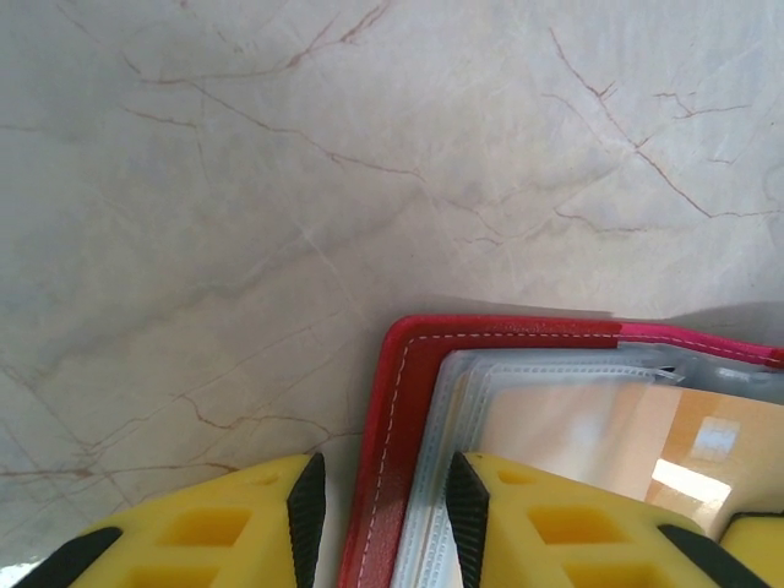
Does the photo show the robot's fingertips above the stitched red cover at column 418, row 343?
no
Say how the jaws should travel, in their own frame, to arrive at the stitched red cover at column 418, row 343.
0.005 m right, 0.026 m up and 0.006 m forward
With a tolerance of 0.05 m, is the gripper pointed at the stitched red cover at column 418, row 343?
yes
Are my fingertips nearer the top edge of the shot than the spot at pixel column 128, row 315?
no
